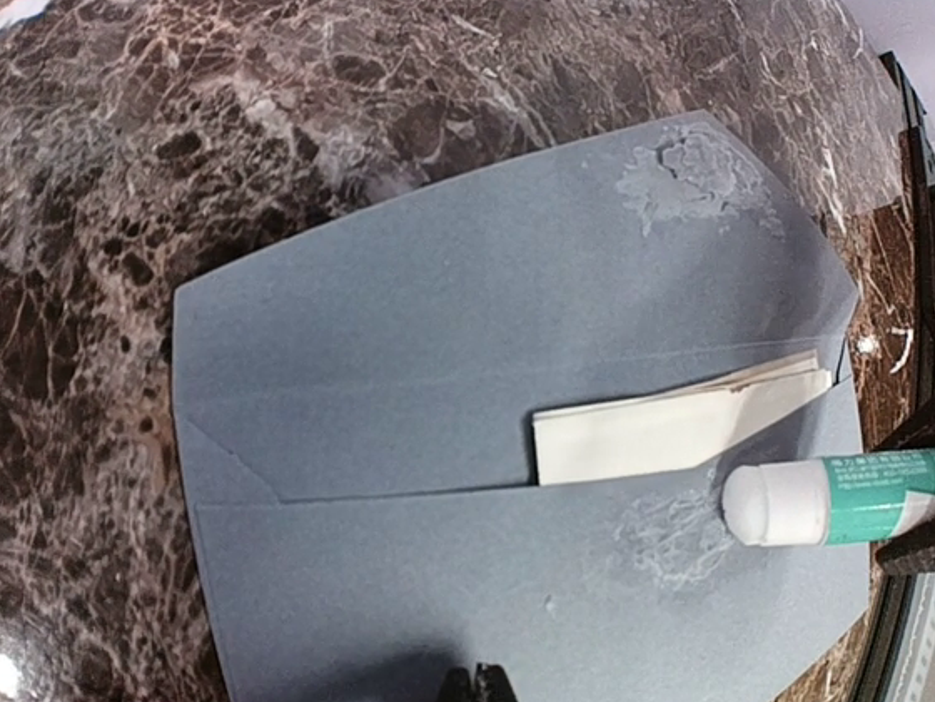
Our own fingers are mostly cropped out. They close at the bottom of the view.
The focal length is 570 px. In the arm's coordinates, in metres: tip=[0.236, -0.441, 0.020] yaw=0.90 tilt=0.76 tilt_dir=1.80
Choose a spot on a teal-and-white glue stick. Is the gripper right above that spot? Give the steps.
Teal-and-white glue stick: pixel (857, 498)
Where the gripper would land: (464, 681)
Offset right in the image ≈ 0.089 m
Offset up in the image ≈ 0.027 m
Image right, in the arm's axes = (cos(yaw), sin(yaw)) = (cos(0.90), sin(0.90)) = (0.622, 0.783)
Image up, in the arm's axes = (-sin(yaw), cos(yaw)) = (-0.783, 0.622)
Move = offset right × image right + offset up × image up = 0.089 × (0.622, 0.783) + 0.027 × (-0.783, 0.622) = (0.034, 0.086) m
Goal = tip + move = (0.236, -0.441) + (0.034, 0.086) = (0.270, -0.355) m
Length of the move = √(0.034² + 0.086²) = 0.092 m
Lined up (within 0.02 m)? 0.092 ≥ 0.02, so no
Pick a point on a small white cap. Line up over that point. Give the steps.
Small white cap: pixel (775, 503)
Where the gripper would land: (464, 681)
Offset right in the image ≈ 0.077 m
Offset up in the image ≈ 0.028 m
Image right, in the arm's axes = (cos(yaw), sin(yaw)) = (cos(0.90), sin(0.90)) = (0.622, 0.783)
Image up, in the arm's axes = (-sin(yaw), cos(yaw)) = (-0.783, 0.622)
Move = offset right × image right + offset up × image up = 0.077 × (0.622, 0.783) + 0.028 × (-0.783, 0.622) = (0.026, 0.078) m
Goal = tip + move = (0.236, -0.441) + (0.026, 0.078) = (0.262, -0.363) m
Length of the move = √(0.026² + 0.078²) = 0.082 m
Lined up already (within 0.02 m)? 0.082 ≥ 0.02, so no
